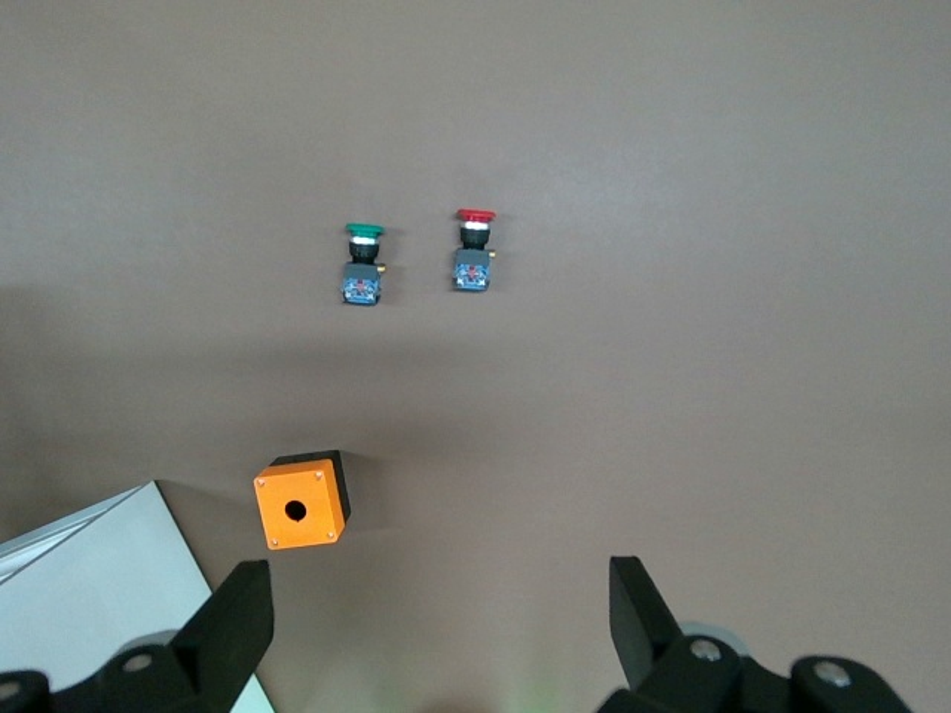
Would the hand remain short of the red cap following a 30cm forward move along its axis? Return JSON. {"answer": true}
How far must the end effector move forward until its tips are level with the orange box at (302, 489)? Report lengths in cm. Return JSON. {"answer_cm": 39.6}
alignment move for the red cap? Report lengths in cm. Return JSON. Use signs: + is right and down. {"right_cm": 0.6, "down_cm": -15.3}
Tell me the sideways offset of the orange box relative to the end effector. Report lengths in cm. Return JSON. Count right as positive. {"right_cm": -16.0}
